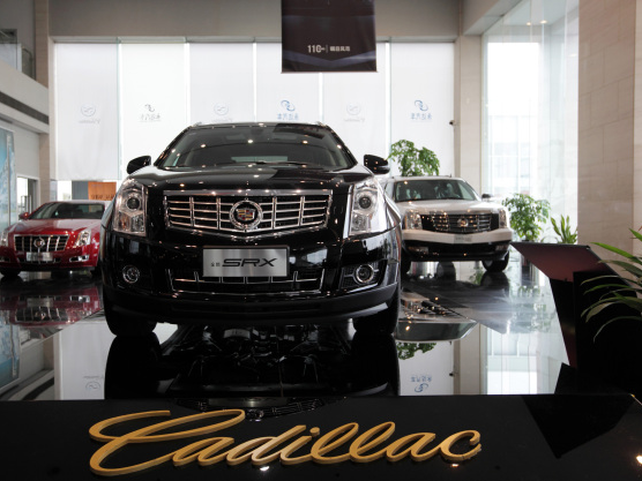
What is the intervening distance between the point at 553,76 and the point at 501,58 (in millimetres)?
2825

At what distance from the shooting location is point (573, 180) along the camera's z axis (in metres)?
10.2

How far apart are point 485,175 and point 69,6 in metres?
11.3

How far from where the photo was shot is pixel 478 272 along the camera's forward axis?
8.64 meters

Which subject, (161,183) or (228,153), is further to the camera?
(228,153)

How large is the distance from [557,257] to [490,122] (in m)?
13.1

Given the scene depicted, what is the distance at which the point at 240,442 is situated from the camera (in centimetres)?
181

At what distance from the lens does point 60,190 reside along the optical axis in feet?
51.2

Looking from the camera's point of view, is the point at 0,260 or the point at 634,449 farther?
the point at 0,260

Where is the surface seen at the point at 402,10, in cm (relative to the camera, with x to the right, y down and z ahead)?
(207, -586, 1508)

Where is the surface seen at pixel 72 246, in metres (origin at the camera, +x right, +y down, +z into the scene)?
(-3.11, 0.07, 7.31)

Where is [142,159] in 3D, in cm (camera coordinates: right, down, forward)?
(-110, -50, 363)

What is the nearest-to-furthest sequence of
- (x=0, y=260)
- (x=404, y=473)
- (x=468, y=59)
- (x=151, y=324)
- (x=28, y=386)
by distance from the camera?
(x=404, y=473), (x=28, y=386), (x=151, y=324), (x=0, y=260), (x=468, y=59)

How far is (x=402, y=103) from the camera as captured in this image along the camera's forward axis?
51.1ft

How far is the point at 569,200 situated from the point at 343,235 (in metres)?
8.88

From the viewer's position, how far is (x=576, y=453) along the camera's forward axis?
1792 millimetres

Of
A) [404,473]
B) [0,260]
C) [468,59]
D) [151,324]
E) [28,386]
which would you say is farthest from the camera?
[468,59]

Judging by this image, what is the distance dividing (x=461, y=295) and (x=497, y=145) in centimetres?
910

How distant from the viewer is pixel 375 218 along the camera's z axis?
2662 millimetres

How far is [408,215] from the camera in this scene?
7.34m

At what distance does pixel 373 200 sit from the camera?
2710 mm

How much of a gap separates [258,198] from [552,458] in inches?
57.8
